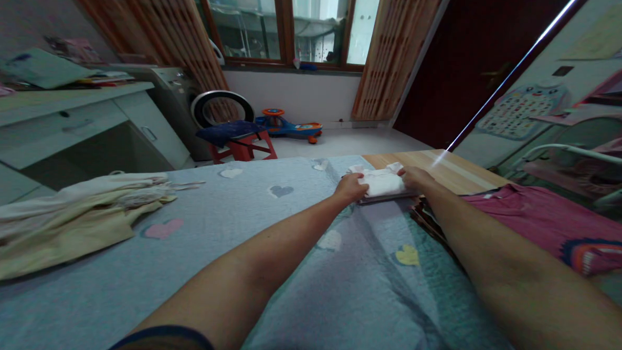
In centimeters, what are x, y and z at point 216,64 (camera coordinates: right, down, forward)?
(-81.5, -126.4, 139.8)

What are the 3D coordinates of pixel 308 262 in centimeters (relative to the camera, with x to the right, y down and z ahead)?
(-0.3, 23.4, 34.6)

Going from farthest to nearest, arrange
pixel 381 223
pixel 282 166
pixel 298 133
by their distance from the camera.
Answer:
pixel 298 133, pixel 282 166, pixel 381 223

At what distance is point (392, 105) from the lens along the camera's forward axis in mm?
2141

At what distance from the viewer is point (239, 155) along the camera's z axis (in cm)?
108.0

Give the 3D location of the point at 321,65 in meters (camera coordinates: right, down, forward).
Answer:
(0.123, -1.696, 1.795)

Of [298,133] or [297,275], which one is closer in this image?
[297,275]

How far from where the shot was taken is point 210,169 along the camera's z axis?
633 millimetres

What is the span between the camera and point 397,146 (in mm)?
1813

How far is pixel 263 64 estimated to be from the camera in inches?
64.90

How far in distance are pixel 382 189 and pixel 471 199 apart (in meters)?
0.191

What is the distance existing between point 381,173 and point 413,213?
0.554 ft

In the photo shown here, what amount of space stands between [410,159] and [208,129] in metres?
1.108

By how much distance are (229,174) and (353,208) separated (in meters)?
0.449

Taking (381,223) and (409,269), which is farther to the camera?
(381,223)

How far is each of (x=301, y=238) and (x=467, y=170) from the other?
2.381 feet

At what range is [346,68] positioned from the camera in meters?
1.770

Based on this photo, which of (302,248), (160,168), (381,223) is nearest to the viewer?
(302,248)

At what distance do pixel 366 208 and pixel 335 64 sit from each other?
89.49 inches

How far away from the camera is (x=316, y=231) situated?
0.273 meters

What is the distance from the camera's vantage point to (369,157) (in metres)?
0.658

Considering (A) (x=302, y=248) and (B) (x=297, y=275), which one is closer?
(A) (x=302, y=248)

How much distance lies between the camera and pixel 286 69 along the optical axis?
170.5 cm
